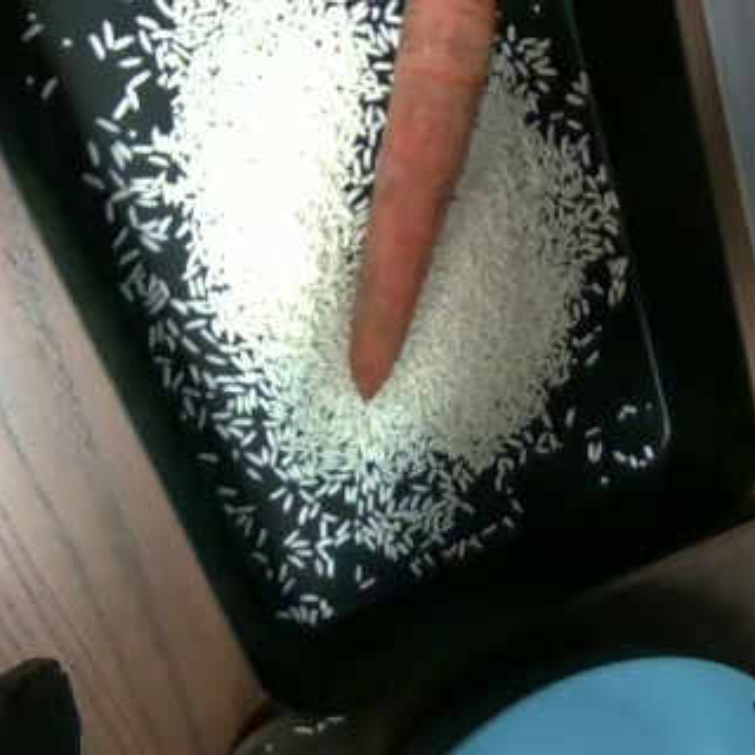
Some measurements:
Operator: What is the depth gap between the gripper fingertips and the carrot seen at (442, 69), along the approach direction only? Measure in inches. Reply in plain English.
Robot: Along where the gripper points, the separation between its tips and the carrot seen at (442, 69) is 6.6 in.
